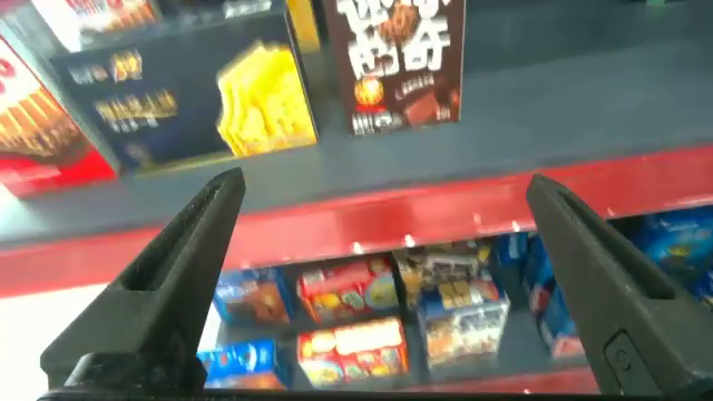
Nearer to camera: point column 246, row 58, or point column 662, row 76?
Point column 246, row 58.
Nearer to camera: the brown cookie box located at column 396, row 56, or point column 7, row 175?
The brown cookie box located at column 396, row 56.
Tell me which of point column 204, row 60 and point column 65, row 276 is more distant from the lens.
Point column 65, row 276.
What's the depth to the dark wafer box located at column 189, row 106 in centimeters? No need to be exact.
Around 26 centimetres.
